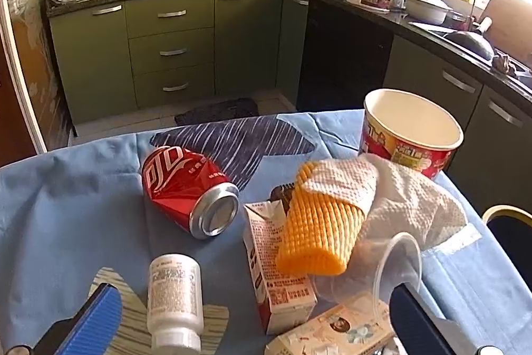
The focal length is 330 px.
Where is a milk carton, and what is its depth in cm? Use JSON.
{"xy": [277, 274], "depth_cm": 25.5}
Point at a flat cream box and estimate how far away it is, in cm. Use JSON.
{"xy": [327, 347], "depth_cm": 23.3}
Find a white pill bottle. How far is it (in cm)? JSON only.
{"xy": [175, 305], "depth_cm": 23.4}
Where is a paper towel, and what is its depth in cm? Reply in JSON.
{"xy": [395, 194], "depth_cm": 28.4}
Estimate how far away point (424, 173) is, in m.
0.339
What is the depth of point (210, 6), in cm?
148.9
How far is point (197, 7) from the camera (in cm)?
146.3
